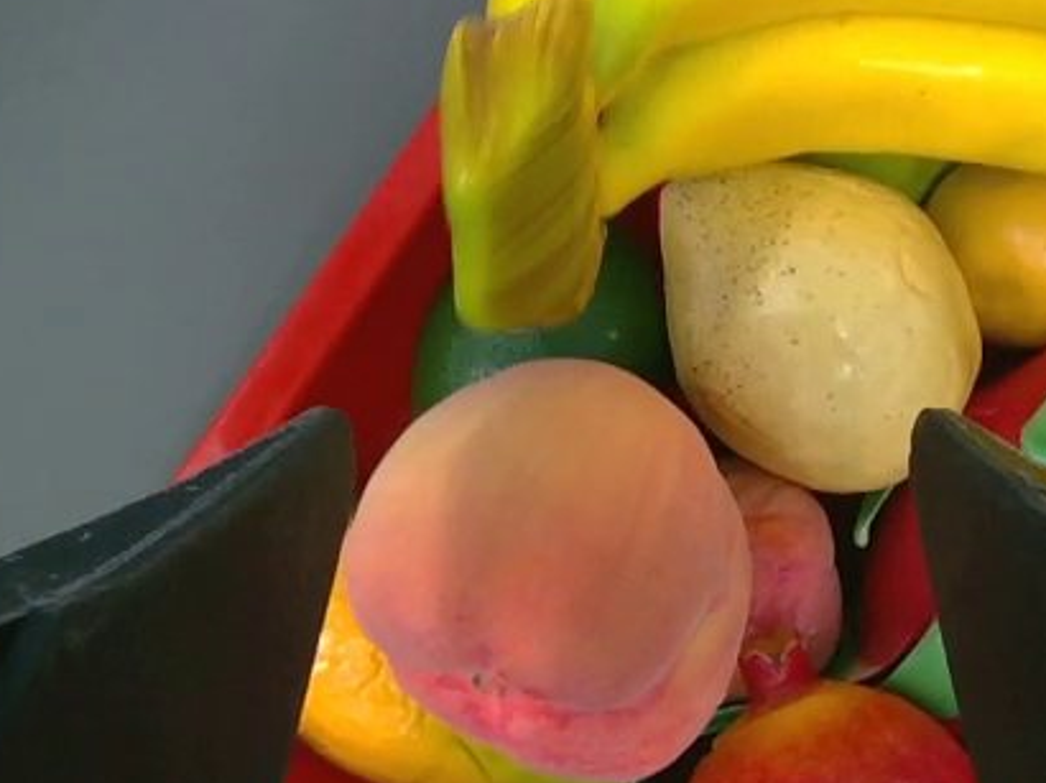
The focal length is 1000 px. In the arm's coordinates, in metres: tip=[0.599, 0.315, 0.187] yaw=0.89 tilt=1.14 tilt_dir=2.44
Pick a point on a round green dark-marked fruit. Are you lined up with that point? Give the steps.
Round green dark-marked fruit: at (618, 330)
Where the gripper would land if lowered straight down: (624, 450)
Offset right in the image ~ 0.000 m
Offset up in the image ~ 0.036 m
Image right, in the arm's axes = (cos(yaw), sin(yaw)) = (cos(0.89), sin(0.89)) = (0.629, 0.777)
Image up, in the arm's axes = (-sin(yaw), cos(yaw)) = (-0.777, 0.629)
Move = offset right * image right + offset up * image up = 0.000 * (0.629, 0.777) + 0.036 * (-0.777, 0.629) = (-0.028, 0.023) m
Goal = tip + move = (0.599, 0.315) + (-0.028, 0.023) = (0.571, 0.338) m
Length of the move = sqrt((-0.028)**2 + 0.023**2) = 0.036 m
Lined up (within 0.02 m)? 0.036 >= 0.02, so no
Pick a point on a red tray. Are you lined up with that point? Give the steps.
Red tray: at (340, 350)
Where the gripper would land if lowered straight down: (624, 450)
Offset right in the image ~ -0.064 m
Offset up in the image ~ 0.028 m
Image right, in the arm's axes = (cos(yaw), sin(yaw)) = (cos(0.89), sin(0.89)) = (0.629, 0.777)
Image up, in the arm's axes = (-sin(yaw), cos(yaw)) = (-0.777, 0.629)
Move = offset right * image right + offset up * image up = -0.064 * (0.629, 0.777) + 0.028 * (-0.777, 0.629) = (-0.062, -0.032) m
Goal = tip + move = (0.599, 0.315) + (-0.062, -0.032) = (0.537, 0.283) m
Length of the move = sqrt((-0.062)**2 + (-0.032)**2) = 0.070 m
Lined up (within 0.02 m)? 0.070 >= 0.02, so no
